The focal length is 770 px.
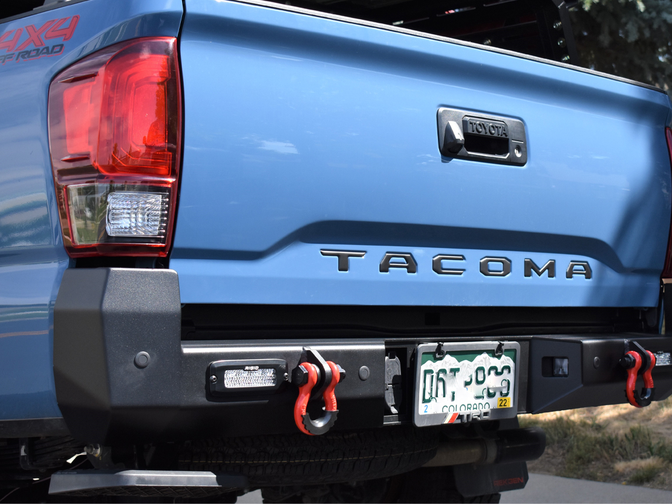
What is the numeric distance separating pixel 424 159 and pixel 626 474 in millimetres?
3224

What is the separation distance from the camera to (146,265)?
72.6 inches

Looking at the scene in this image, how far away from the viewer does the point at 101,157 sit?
5.95 feet

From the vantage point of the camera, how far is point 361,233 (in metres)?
2.15

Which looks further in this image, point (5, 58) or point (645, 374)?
point (645, 374)

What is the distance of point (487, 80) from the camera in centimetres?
243

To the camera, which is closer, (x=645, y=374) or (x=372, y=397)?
(x=372, y=397)

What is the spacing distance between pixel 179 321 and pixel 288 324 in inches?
15.9

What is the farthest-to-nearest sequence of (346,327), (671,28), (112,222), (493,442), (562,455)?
(671,28)
(562,455)
(493,442)
(346,327)
(112,222)

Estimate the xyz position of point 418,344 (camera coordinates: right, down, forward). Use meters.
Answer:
(0.23, 0.26, 2.17)

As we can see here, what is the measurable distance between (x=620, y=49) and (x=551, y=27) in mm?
3861

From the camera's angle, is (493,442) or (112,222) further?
(493,442)

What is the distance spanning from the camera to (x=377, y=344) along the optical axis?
206 centimetres

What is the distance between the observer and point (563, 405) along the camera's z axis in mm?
2407

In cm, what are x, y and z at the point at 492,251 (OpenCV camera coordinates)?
(49, 0, 243)

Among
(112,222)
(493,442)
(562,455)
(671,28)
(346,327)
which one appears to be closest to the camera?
(112,222)

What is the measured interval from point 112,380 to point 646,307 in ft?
6.51

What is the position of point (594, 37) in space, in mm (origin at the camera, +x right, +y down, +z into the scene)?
(2272, -1889, 6766)

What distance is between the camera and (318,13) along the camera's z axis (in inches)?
82.7

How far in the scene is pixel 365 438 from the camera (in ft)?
7.71

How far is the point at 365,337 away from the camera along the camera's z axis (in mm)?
2240

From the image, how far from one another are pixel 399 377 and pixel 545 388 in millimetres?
515

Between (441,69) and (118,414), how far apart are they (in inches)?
53.8
